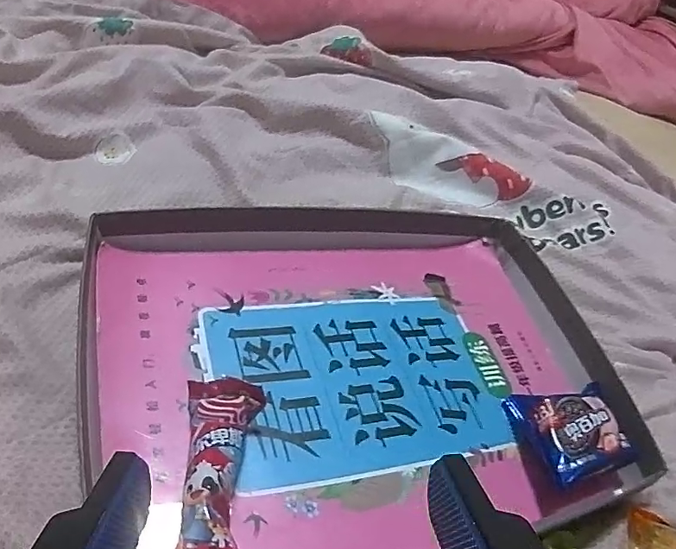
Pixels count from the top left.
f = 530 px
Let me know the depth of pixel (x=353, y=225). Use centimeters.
36.0
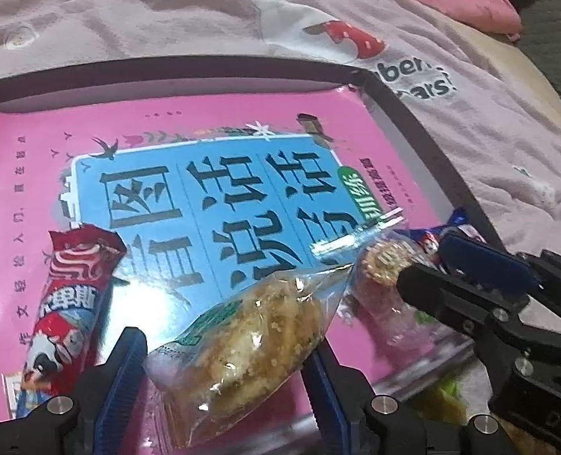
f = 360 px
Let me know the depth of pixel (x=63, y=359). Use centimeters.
9.2
